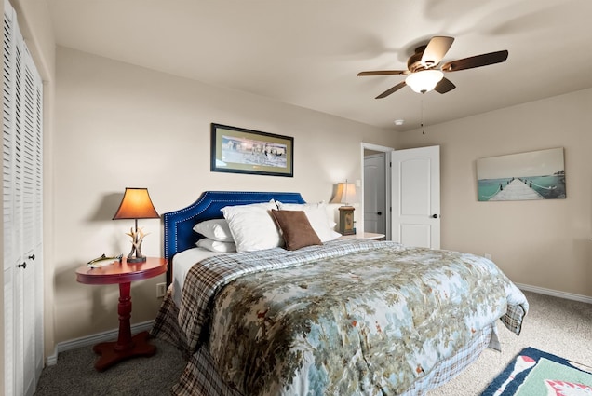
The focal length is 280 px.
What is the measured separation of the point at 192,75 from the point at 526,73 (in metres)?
3.26

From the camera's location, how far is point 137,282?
2.52 m

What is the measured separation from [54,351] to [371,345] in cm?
230

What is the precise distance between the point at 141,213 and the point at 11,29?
130cm

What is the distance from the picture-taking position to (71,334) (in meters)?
2.23

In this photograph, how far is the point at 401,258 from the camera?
2094 millimetres

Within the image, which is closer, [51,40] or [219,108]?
[51,40]

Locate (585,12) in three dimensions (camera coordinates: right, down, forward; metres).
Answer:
(1.91, -1.23, 1.86)

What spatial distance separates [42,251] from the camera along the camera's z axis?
77.1 inches

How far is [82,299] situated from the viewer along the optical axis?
2279 mm

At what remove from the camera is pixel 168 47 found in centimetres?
228

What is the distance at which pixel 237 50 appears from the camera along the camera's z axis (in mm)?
2336

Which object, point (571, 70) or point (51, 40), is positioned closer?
point (51, 40)

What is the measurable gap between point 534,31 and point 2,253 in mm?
3226

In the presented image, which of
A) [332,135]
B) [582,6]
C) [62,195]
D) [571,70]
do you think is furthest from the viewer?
[332,135]

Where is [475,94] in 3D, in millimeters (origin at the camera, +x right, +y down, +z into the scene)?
(2080, -1199, 3263)

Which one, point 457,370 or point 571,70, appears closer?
point 457,370

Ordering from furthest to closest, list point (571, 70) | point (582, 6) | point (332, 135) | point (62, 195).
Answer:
point (332, 135)
point (571, 70)
point (62, 195)
point (582, 6)

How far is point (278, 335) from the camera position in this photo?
3.61 ft

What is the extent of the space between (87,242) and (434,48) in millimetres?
3016

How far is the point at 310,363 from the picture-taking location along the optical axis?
3.46 ft

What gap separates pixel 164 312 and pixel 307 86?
258 cm

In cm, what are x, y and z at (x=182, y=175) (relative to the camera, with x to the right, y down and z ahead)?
(-111, -22, 276)
